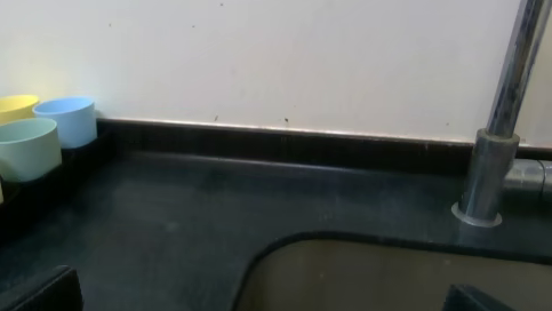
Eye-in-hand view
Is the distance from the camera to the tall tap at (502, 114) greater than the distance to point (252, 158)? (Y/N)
N.
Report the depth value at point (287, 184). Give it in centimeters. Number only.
46.6
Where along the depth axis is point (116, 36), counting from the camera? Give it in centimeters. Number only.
49.5
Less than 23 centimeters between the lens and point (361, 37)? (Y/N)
N.
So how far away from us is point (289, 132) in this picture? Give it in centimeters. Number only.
49.8
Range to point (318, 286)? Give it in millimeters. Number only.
359
